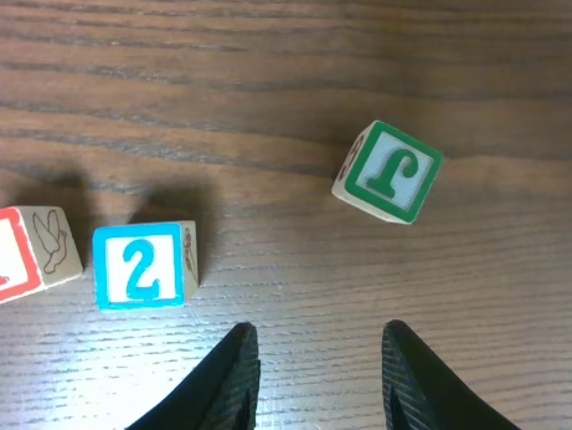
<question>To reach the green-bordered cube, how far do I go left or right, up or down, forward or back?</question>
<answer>right: 2.7 cm, up: 2.1 cm, forward: 6.9 cm</answer>
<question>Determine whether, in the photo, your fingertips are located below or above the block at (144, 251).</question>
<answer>below</answer>
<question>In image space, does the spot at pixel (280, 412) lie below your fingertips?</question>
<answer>yes</answer>
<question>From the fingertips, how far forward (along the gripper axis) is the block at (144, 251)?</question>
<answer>4.7 cm</answer>
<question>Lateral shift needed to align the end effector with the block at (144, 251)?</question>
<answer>left: 5.9 cm</answer>
